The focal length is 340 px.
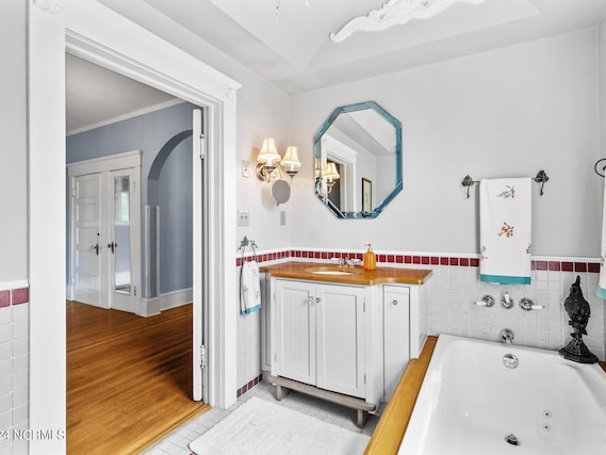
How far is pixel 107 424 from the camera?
1.99 meters

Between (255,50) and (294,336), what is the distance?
189 centimetres

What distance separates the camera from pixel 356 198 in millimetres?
2603

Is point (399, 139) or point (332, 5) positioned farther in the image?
point (399, 139)

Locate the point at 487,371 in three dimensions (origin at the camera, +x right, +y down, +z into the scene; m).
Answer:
(1.09, 0.85, 1.96)

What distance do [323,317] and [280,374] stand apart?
0.55 meters

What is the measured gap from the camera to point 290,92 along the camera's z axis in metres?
2.85

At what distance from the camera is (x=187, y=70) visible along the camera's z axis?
194 centimetres

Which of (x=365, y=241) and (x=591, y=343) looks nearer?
(x=591, y=343)

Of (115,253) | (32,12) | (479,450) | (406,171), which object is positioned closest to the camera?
(32,12)

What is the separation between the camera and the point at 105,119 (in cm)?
447

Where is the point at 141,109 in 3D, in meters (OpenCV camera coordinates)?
(-1.95, -1.42, 4.10)

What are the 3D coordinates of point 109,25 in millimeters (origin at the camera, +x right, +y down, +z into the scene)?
(-891, -931, 1571)

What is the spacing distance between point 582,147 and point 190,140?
4.03 metres

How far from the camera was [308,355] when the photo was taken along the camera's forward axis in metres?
2.20

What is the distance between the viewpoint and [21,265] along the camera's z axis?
131 cm

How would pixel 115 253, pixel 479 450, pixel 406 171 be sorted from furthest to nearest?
pixel 115 253
pixel 406 171
pixel 479 450

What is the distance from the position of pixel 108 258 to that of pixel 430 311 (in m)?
4.17

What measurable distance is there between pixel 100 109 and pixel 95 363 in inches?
114

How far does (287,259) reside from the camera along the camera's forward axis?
9.35ft

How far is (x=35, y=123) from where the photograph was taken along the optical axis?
133 cm

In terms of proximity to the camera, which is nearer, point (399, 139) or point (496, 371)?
point (496, 371)

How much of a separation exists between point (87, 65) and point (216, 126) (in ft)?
5.26
